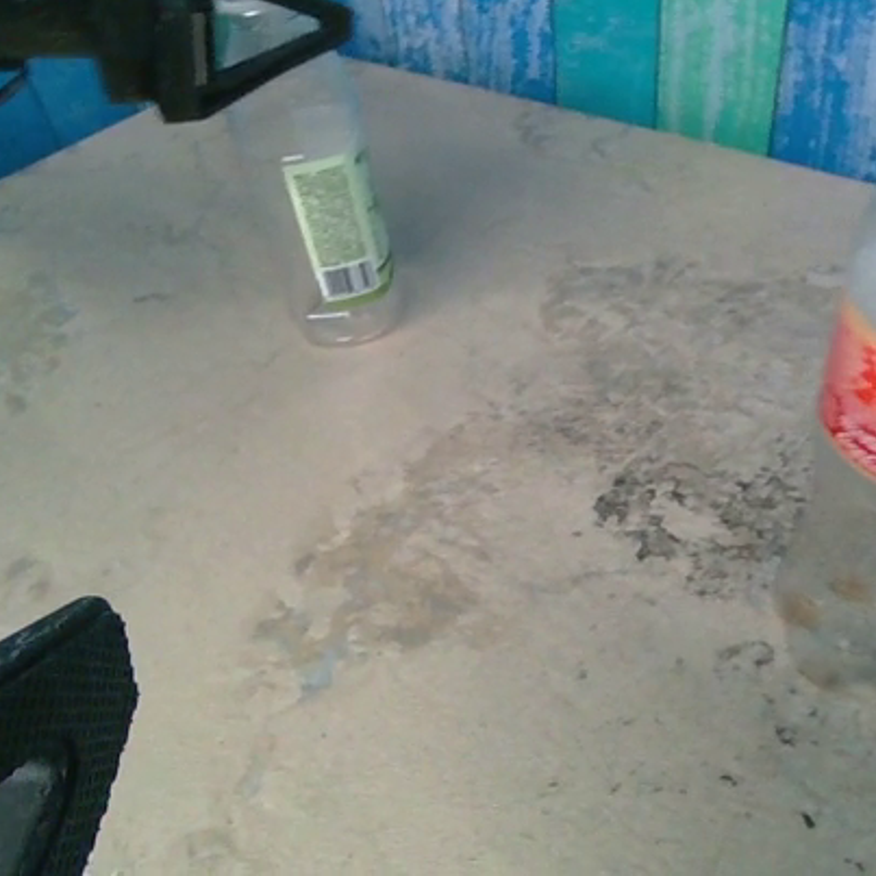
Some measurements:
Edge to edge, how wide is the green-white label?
4.2 cm.

